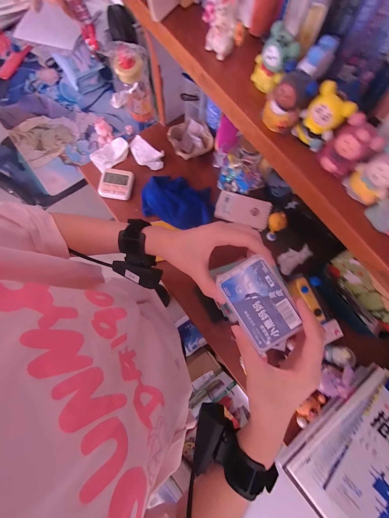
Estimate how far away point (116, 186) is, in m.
0.586
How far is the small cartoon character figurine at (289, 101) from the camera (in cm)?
22.8
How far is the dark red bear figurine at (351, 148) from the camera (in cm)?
21.7
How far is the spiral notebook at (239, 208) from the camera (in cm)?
58.4
